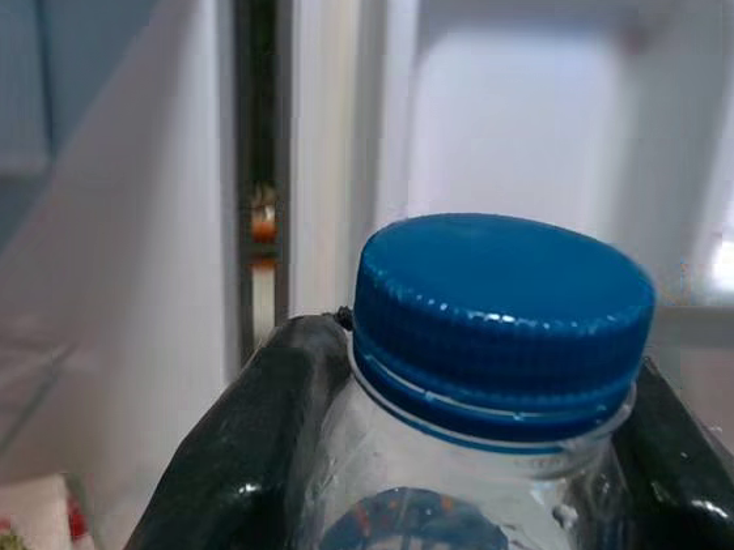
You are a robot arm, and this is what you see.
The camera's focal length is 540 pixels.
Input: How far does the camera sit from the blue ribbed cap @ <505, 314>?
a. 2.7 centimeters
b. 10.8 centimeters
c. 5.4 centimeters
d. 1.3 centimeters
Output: c
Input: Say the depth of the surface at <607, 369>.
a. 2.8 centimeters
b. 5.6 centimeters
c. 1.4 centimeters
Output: b
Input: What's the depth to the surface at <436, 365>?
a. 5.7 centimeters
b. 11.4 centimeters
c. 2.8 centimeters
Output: a
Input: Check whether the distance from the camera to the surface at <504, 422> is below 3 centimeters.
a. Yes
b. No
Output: b
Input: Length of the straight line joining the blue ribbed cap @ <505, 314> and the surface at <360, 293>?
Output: 1.9 centimeters
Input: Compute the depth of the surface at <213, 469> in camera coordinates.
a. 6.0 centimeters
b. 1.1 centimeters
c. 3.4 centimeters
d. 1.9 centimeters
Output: a
